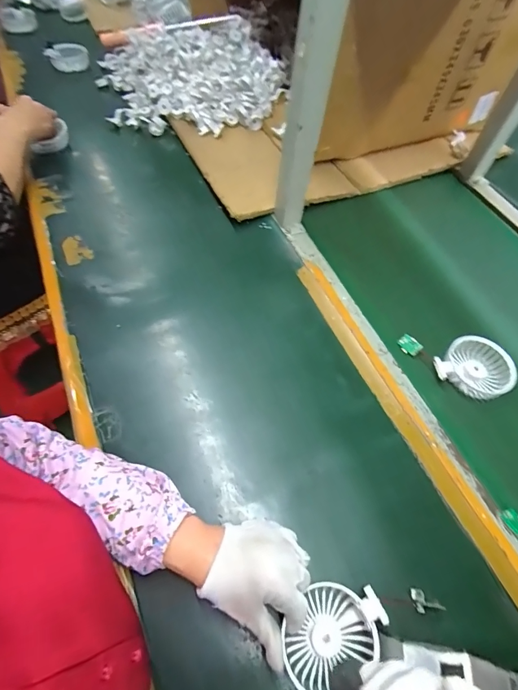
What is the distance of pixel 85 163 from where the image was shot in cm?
73.6

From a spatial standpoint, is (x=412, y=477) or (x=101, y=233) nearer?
(x=412, y=477)

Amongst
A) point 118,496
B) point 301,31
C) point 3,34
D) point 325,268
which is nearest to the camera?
point 118,496

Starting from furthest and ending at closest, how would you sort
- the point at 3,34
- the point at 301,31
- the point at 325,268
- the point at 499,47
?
the point at 3,34 → the point at 499,47 → the point at 325,268 → the point at 301,31

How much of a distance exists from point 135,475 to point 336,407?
0.268 metres

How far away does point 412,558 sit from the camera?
40.5 centimetres

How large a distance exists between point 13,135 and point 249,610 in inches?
28.81

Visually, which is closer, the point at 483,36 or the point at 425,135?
the point at 483,36

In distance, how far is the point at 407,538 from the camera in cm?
41.8

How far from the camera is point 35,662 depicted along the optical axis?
0.208 meters

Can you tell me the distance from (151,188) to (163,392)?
0.425 meters

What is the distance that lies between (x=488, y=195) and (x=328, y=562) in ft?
2.588

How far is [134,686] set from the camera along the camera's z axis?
0.897 ft

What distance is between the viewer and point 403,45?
0.616 meters

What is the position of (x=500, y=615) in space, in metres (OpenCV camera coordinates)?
(0.248, 0.278, 0.377)

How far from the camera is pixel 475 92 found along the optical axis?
0.765 m

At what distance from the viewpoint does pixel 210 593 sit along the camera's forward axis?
340 mm

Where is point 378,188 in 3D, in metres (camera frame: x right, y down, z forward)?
(0.246, -0.323, 0.754)

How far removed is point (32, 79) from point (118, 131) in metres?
0.217

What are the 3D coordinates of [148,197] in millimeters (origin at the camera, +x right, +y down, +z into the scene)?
(-206, -276, 687)

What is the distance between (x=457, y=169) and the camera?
79.1cm

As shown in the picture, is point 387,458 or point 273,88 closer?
point 387,458

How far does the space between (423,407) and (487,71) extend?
2.331 feet
